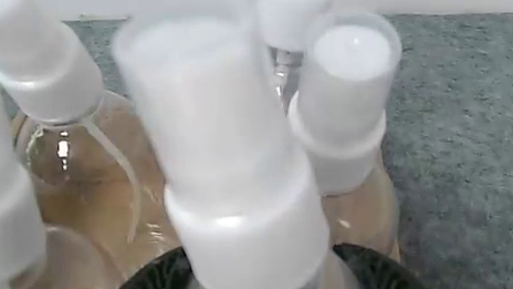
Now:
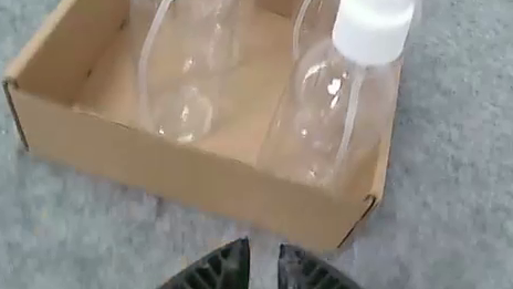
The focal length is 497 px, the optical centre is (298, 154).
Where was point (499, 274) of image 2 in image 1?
out of view
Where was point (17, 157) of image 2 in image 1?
out of view
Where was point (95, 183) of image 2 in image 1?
out of view
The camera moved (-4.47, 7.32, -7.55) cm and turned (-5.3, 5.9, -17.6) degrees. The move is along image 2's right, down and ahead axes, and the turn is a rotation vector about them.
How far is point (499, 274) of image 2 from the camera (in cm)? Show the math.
Same point in image 1: out of view, so can't triangulate
Estimated depth: about 27.4 cm
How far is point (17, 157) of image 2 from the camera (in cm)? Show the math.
Same point in image 1: out of view, so can't triangulate
Estimated depth: about 23.7 cm
